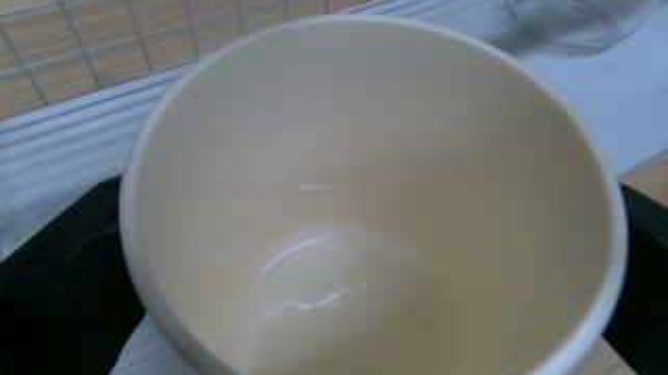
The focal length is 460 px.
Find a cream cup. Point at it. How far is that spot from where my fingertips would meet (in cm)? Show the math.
Where the fingertips would meet: pixel (346, 196), depth ≈ 11.4 cm
Cream cup: pixel (367, 218), depth ≈ 13.1 cm
Ahead = object depth − fingertip depth = 13.1 − 11.4 = 1.7 cm
Right of the fingertips ≈ 0.8 cm
Down from the fingertips ≈ 0.8 cm
Total distance = √(ahead² + right² + down²) = √(1.7² + 0.8² + 0.8²) = 2.0 cm
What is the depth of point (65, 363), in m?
0.07
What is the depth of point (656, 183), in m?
0.21
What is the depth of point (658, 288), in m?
0.07
